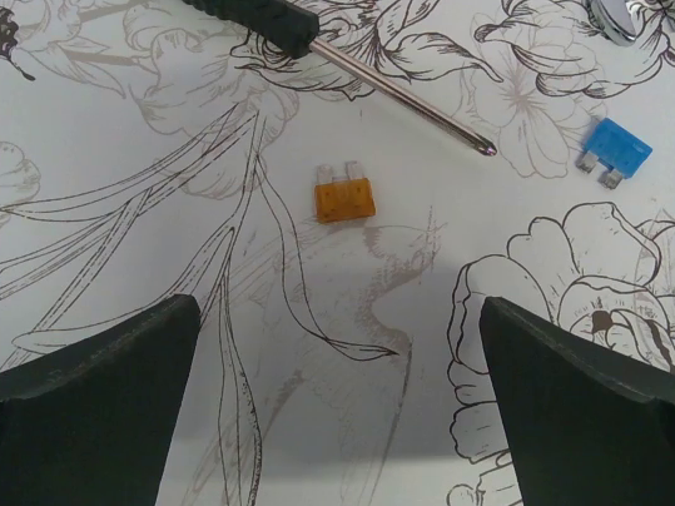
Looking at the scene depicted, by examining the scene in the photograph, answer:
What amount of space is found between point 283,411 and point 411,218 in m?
0.075

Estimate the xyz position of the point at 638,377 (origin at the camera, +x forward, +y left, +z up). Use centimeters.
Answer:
(8.2, -5.1, -2.1)

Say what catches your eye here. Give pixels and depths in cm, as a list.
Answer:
- blue fuse [615,150]: 16.2 cm
- screwdriver [304,33]: 16.1 cm
- orange fuse [345,196]: 16.1 cm

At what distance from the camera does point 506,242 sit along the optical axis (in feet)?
0.529

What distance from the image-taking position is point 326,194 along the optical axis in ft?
0.528

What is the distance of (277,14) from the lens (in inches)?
6.34

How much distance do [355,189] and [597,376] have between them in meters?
0.097

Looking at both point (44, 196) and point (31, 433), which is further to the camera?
point (44, 196)

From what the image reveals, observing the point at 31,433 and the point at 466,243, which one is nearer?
the point at 31,433

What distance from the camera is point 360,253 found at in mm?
162

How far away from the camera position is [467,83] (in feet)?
0.554

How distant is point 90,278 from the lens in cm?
16.2

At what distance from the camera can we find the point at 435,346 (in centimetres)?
15.7

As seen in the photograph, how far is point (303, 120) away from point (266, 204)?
0.105ft

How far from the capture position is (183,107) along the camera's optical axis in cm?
17.0

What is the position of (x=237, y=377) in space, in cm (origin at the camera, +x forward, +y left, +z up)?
(15.7, 3.2, -4.0)

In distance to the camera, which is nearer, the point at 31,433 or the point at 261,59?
the point at 31,433
